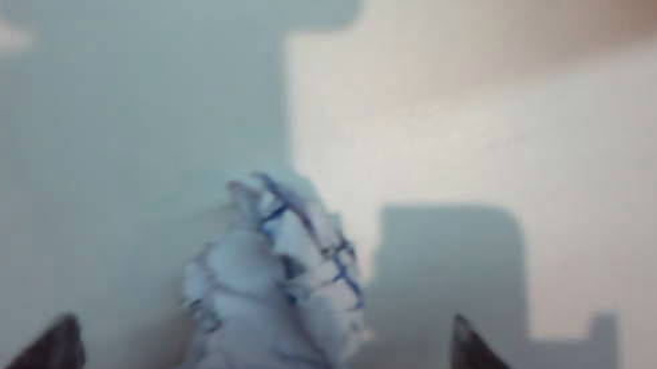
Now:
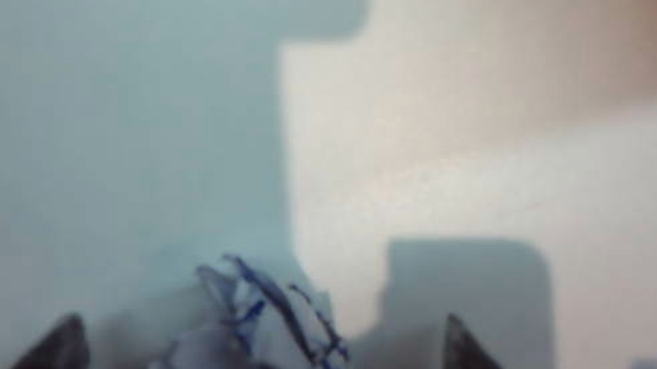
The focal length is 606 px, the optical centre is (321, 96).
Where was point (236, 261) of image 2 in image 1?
[262, 177]
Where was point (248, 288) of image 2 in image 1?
[272, 197]
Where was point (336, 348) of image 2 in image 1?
[345, 249]
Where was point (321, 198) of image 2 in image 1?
[335, 131]
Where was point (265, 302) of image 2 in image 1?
[287, 208]
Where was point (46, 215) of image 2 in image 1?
[99, 142]
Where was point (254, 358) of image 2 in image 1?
[277, 250]
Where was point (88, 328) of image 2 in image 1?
[134, 239]
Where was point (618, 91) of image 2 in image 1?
[598, 41]
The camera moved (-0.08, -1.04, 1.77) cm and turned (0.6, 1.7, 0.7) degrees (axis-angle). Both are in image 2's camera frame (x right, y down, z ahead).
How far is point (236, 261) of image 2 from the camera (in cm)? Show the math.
Same point in image 1: (262, 177)
Lens distortion: small
Without the rotation = (262, 177) rotated by (-0.6, -1.7, -0.7) degrees = (245, 185)
Shift in y = 185 - 261 = -76 px
Pixels from centre = 185 - 96 = 89 px
Depth = (focal length * move down - pixels from centre * move ahead) / shift = (606 * (-1.04) - 89 * 1.77) / (-76) = (-630.24 - 157.53) / (-76) = -787.77 / (-76) = 10.4 cm
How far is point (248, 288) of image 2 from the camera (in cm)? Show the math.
Same point in image 1: (272, 197)
Lens distortion: small
Without the rotation = (272, 197) rotated by (-0.6, -1.7, -0.7) degrees = (255, 205)
Shift in y = 205 - 288 = -83 px
Pixels from centre = 205 - 96 = 109 px
Depth = (focal length * move down - pixels from centre * move ahead) / shift = (606 * (-1.04) - 109 * 1.77) / (-83) = (-630.24 - 192.93) / (-83) = -823.17 / (-83) = 9.9 cm
